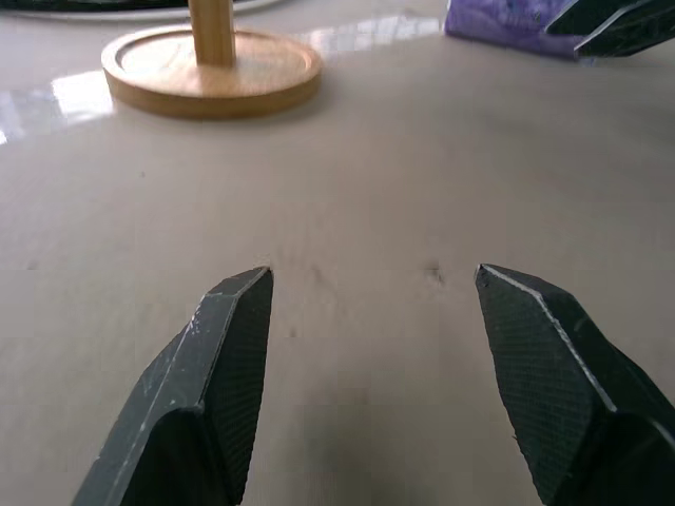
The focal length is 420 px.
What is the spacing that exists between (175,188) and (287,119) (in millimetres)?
85

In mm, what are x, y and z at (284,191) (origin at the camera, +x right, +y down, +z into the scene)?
(-23, -28, 181)

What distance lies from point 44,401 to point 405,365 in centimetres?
9.5

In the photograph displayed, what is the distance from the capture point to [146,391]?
0.06m

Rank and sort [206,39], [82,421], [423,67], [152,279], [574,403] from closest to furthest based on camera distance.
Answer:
[574,403] < [82,421] < [152,279] < [206,39] < [423,67]

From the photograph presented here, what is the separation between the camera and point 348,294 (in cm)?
14.1

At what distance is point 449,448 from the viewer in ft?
0.31

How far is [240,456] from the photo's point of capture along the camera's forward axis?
0.07 metres

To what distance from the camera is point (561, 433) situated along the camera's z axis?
0.216 feet

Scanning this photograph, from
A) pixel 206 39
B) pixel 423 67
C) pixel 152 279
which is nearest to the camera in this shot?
pixel 152 279

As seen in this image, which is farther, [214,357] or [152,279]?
[152,279]

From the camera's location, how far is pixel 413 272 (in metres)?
0.15

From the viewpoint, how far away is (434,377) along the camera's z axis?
0.366ft

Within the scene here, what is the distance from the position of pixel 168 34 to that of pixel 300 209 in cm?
20.1

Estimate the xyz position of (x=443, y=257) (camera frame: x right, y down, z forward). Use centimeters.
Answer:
(4.0, 0.1, 15.6)

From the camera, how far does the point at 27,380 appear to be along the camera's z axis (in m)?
0.11

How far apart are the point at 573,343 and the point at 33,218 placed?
0.18 metres

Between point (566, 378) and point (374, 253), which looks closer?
point (566, 378)

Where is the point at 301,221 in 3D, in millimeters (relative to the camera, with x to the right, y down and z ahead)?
(-15, -13, 167)

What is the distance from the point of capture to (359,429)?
99 millimetres

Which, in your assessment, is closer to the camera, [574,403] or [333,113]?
[574,403]

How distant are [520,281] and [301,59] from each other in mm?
237

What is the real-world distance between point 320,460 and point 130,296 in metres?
0.08
